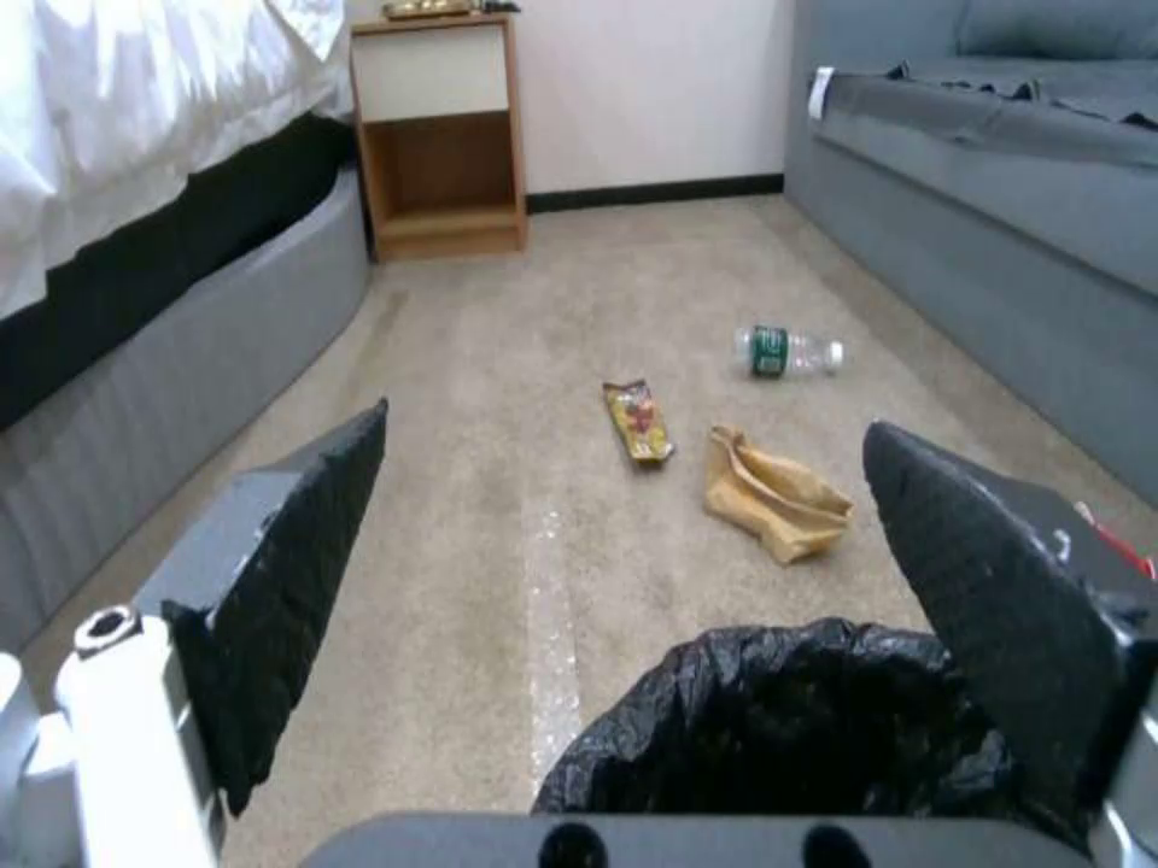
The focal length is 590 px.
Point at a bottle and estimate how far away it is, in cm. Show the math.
Position in the image: (773, 353)
Opposite edges: (734, 347), (842, 361)
Size in the image = sqrt((842 - 734)**2 + (361 - 347)**2) = 109 px
Physical size ~ 17.6 cm
Distance = focal length * physical size / size in the image = 590 * 17.6 / 109 = 95.3 cm
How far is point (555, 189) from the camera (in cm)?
183.6
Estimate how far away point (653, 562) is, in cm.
68.3
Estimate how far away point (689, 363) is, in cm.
104.5
